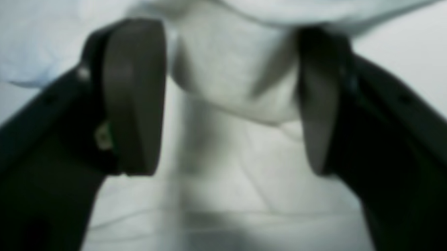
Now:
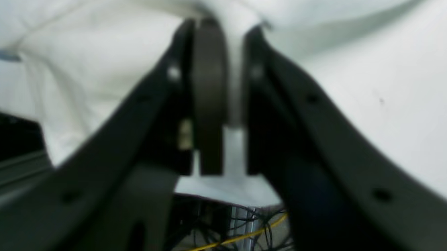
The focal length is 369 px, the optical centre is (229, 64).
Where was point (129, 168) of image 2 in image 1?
on the gripper
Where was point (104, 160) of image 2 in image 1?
on the gripper
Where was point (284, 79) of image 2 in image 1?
on the gripper
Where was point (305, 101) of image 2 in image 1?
on the gripper
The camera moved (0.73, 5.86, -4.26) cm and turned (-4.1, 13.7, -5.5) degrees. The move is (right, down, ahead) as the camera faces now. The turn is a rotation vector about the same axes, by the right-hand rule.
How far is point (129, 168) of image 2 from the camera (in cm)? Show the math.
Match in image 1: it moves with the camera, so can't triangulate
Depth by eye: about 6.6 cm
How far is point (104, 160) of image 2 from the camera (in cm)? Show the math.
Match in image 1: it moves with the camera, so can't triangulate
Depth by eye: about 6.6 cm
